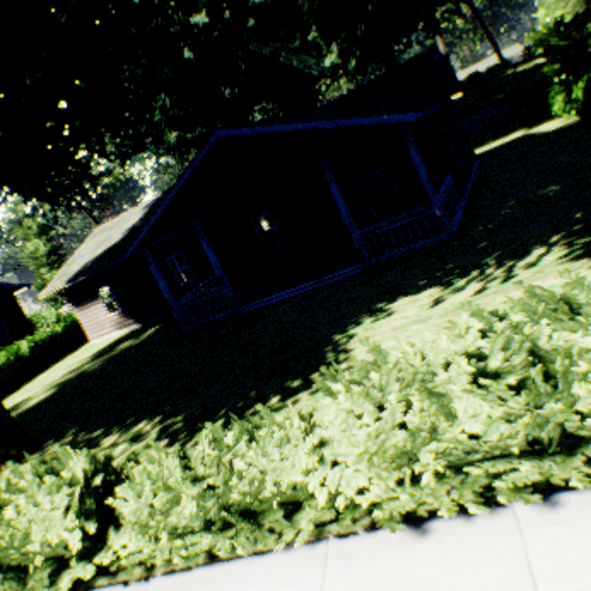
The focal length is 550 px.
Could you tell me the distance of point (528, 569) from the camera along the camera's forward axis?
4.49 metres

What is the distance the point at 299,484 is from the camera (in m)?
5.94

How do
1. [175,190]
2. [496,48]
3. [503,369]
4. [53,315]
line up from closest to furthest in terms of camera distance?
[503,369] → [175,190] → [53,315] → [496,48]

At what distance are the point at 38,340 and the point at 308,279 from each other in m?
17.6

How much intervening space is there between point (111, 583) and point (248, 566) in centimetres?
198

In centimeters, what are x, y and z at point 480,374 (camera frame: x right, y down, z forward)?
(172, 75, 548)

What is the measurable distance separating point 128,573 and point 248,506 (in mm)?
1825

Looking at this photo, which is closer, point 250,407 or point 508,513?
point 508,513

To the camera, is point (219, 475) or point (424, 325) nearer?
point (219, 475)

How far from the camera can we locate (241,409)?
1049 centimetres

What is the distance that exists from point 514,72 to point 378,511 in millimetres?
59044

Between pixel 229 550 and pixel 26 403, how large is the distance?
17.8 metres

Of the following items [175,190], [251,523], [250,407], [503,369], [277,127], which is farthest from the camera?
[175,190]

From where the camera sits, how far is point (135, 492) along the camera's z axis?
6.90 m

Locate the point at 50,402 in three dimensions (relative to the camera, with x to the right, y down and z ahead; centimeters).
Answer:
(-900, 387, 1912)

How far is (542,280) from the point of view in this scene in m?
10.2

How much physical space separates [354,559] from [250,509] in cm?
151

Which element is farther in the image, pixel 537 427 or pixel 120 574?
pixel 120 574

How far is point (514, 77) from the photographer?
54.0 m

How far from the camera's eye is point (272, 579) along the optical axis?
18.0ft

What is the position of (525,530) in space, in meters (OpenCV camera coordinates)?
(1.87, 1.95, 4.87)

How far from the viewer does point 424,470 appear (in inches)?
217

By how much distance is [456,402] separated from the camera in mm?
5577
